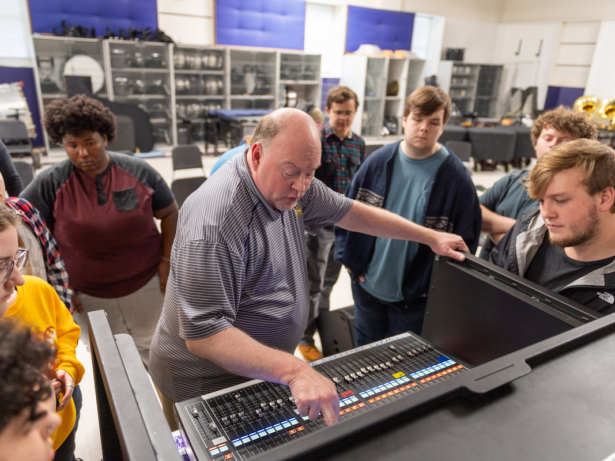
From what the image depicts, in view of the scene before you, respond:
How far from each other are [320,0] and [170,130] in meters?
4.58

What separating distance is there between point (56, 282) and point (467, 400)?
1.55m

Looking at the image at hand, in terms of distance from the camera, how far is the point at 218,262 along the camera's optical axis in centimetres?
103

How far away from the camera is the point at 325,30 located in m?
10.0

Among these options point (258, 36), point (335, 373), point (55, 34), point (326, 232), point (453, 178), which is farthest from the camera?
point (258, 36)

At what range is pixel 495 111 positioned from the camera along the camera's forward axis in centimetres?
1152

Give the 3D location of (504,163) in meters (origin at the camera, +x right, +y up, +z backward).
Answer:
(4.06, 1.39, -8.69)

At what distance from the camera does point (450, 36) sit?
1131 centimetres

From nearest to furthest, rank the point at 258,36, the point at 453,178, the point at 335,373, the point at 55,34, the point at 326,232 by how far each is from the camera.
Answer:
the point at 335,373 < the point at 453,178 < the point at 326,232 < the point at 55,34 < the point at 258,36

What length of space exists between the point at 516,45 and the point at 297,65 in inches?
260

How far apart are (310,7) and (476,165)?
206 inches

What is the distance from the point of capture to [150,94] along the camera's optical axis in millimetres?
7767

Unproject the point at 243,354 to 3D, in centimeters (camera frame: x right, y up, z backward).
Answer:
(-15, -28, -96)

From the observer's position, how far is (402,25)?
1045 cm

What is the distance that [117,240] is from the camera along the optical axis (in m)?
1.94

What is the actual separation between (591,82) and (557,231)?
36.7ft

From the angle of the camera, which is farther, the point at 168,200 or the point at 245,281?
the point at 168,200

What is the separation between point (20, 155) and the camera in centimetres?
702

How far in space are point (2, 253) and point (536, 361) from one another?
1.05 meters

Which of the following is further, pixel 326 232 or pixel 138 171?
pixel 326 232

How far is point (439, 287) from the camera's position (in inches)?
53.2

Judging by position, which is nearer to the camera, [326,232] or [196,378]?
[196,378]

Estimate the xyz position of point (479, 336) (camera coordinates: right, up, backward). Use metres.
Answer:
(0.48, -0.29, -1.16)
